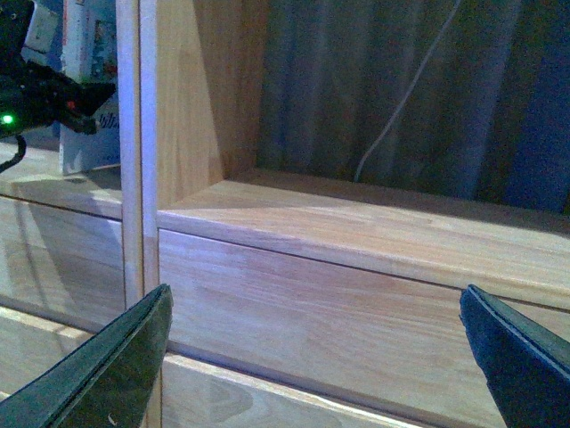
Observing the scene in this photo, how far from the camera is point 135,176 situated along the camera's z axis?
353 mm

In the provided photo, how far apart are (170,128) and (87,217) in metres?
0.138

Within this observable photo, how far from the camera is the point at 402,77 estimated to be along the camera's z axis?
60.7 cm

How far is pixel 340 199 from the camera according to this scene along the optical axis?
1.594ft

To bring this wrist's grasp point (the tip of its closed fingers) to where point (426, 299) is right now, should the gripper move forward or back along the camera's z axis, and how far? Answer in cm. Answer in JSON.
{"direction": "forward", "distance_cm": 21.2}

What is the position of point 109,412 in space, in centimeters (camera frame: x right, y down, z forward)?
(-3.6, 3.9, 7.1)

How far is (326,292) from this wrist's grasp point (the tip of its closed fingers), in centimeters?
24.2

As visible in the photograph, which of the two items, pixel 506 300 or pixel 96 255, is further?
pixel 96 255

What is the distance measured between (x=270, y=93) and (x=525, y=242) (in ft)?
1.579

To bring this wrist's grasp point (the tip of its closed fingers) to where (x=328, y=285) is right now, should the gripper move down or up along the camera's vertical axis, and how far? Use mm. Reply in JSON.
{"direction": "down", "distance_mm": 41}

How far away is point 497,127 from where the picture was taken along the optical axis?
593 millimetres

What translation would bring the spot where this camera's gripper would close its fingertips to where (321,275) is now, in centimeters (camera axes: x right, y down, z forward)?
(2.6, 3.1, 23.2)

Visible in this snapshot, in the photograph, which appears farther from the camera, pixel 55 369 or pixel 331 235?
pixel 331 235

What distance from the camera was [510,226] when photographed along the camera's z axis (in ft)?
1.458

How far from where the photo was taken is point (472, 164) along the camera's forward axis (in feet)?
2.030

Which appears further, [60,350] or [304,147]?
[304,147]

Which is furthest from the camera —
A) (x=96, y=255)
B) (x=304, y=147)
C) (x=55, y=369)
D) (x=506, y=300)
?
(x=304, y=147)

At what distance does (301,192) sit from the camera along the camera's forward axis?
498 millimetres

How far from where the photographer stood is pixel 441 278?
0.303m

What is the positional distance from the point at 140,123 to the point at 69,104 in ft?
0.307

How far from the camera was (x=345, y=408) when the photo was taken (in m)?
0.372

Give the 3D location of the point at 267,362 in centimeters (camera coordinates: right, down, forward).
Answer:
(-1.9, 15.4, 37.7)

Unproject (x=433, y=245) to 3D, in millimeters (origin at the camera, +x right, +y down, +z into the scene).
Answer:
(146, 27, 348)

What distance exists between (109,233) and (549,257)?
1.497 feet

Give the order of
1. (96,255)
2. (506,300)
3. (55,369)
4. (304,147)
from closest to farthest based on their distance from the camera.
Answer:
1. (55,369)
2. (506,300)
3. (96,255)
4. (304,147)

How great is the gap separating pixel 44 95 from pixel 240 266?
10.07 inches

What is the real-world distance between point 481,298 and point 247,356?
0.330m
